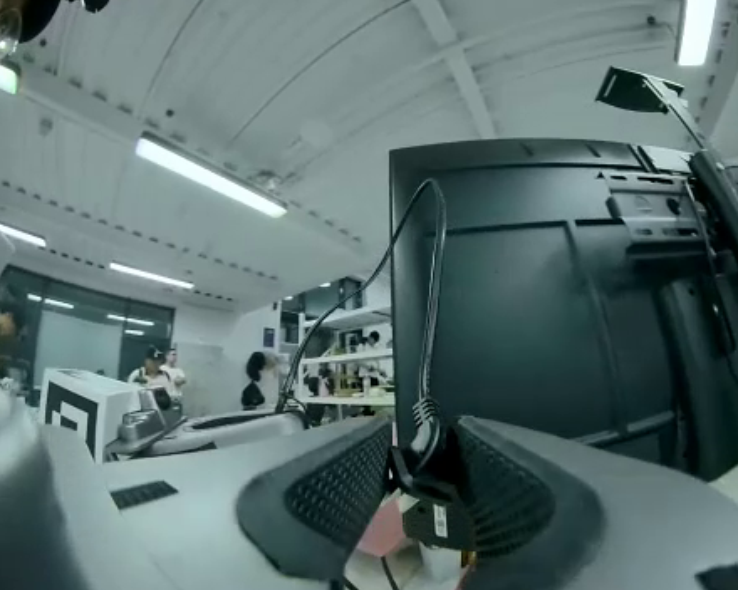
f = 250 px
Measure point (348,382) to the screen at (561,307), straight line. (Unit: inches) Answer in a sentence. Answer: The distance of point (348,382) from the screen at (561,307) is about 116.6 in.
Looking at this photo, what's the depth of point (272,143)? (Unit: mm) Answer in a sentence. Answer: Relative to the camera, point (272,143) sits at a depth of 1789 mm.
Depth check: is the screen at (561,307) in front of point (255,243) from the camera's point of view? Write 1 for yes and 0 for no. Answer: 1
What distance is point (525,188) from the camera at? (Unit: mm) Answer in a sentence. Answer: Point (525,188) lies at roughly 356 mm from the camera.
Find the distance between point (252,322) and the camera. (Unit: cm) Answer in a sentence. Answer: The z-distance from the camera to point (252,322) is 567.3 cm.
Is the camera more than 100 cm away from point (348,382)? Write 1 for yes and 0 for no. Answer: 1
